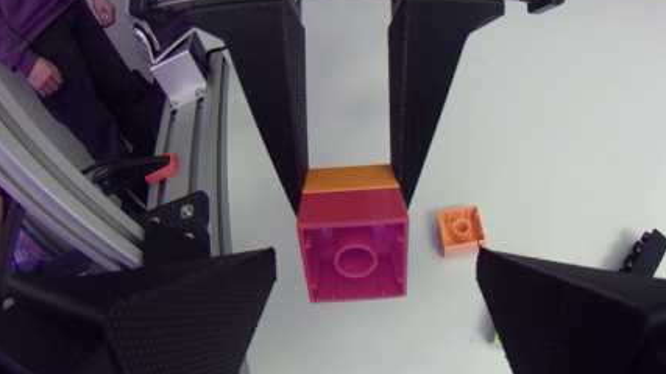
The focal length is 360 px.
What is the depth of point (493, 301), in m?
0.10
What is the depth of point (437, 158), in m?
0.33
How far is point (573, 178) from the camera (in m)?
0.29
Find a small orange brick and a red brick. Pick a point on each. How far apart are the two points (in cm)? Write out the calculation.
Small orange brick: pixel (460, 228), depth ≈ 26.3 cm
Red brick: pixel (353, 250), depth ≈ 12.6 cm
Gap across the image ≈ 7.2 cm
Depth gap = 26.3 - 12.6 = 13.7 cm
Total distance = √(gap across the image² + depth gap²) = √(7.2² + 13.7²) = 15.5 cm
